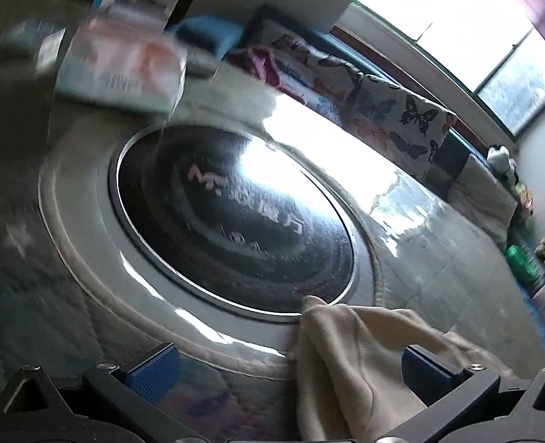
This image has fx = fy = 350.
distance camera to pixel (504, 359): 14 inches
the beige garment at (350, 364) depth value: 7 inches
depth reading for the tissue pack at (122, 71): 10 inches
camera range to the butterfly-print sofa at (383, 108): 69 inches
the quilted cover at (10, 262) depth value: 6 inches
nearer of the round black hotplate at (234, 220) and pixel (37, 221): pixel (37, 221)
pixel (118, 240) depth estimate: 8 inches
